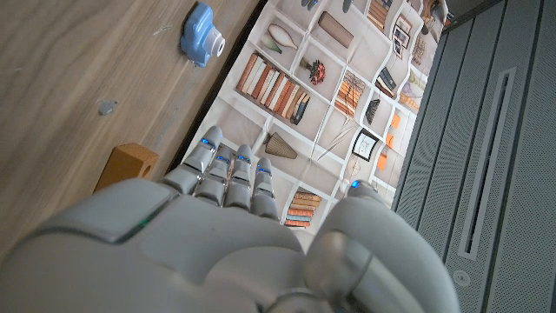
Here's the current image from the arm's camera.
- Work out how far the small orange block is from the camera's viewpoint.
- 0.25 meters, roughly.
